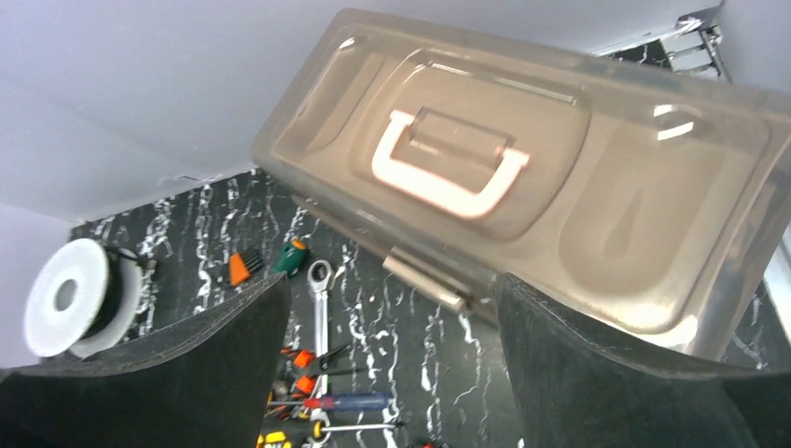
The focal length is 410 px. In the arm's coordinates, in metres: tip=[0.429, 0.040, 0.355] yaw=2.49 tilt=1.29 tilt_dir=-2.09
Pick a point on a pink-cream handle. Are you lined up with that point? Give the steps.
Pink-cream handle: at (465, 203)
Spot straight below the gripper: (473, 327)
Offset right in the image: about 0.004 m
Offset up in the image: about 0.086 m
Image right, in the arm's axes = (cos(yaw), sin(yaw)) = (cos(2.49), sin(2.49)) = (-0.795, 0.606)
Image up, in the arm's axes = (-sin(yaw), cos(yaw)) = (-0.606, -0.795)
Move = offset right * image right + offset up * image up = 0.004 * (-0.795, 0.606) + 0.086 * (-0.606, -0.795) = (-0.055, -0.066) m
Goal = tip + move = (0.429, 0.040) + (-0.055, -0.066) = (0.374, -0.026) m
Length of the move = sqrt((-0.055)^2 + (-0.066)^2) = 0.086 m
Lined up (within 0.02 m)? 0.086 >= 0.02, so no
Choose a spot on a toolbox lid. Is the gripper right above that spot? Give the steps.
Toolbox lid: at (559, 167)
Spot straight below the gripper: (473, 327)
Offset right in the image: about 0.068 m
Offset up in the image: about 0.102 m
Image right, in the arm's axes = (cos(yaw), sin(yaw)) = (cos(2.49), sin(2.49)) = (-0.795, 0.606)
Image up, in the arm's axes = (-sin(yaw), cos(yaw)) = (-0.606, -0.795)
Move = offset right * image right + offset up * image up = 0.068 * (-0.795, 0.606) + 0.102 * (-0.606, -0.795) = (-0.116, -0.040) m
Goal = tip + move = (0.429, 0.040) + (-0.116, -0.040) = (0.313, 0.000) m
Length of the move = sqrt((-0.116)^2 + (-0.040)^2) = 0.123 m
Lined up (within 0.02 m)? 0.123 >= 0.02, so no
